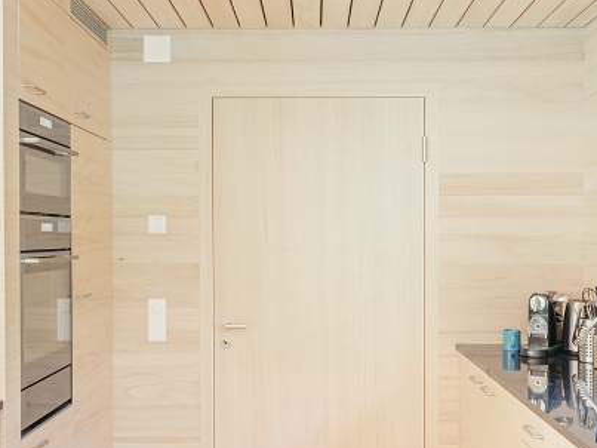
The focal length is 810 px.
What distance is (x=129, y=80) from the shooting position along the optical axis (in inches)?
150

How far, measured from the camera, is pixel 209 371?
3.74 metres

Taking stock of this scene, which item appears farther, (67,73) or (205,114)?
(205,114)

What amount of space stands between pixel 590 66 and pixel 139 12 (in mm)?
1953

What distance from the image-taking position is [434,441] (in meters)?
3.65

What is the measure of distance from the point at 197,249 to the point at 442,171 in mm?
1171

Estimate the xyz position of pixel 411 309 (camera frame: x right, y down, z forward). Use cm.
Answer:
(52, 39, 369)

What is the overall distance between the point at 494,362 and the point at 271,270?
113 cm

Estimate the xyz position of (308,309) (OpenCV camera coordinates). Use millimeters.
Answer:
(56, 395, 3737)

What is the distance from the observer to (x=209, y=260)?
12.4ft

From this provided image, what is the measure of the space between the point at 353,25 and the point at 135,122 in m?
1.08

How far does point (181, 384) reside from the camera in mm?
3748

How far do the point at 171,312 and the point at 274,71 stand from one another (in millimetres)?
1189

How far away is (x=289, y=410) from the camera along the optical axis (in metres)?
3.73

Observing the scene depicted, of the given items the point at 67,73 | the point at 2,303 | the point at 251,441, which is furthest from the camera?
the point at 251,441

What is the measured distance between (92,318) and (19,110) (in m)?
1.07

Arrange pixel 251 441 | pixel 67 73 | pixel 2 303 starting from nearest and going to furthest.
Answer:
pixel 2 303 < pixel 67 73 < pixel 251 441

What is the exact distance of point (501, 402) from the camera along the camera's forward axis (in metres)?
2.78

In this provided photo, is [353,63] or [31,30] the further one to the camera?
[353,63]

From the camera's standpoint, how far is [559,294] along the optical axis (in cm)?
349

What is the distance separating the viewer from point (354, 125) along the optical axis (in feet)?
12.2

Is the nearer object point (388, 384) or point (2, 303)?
point (2, 303)

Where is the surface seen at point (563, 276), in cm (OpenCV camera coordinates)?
(122, 24, 359)
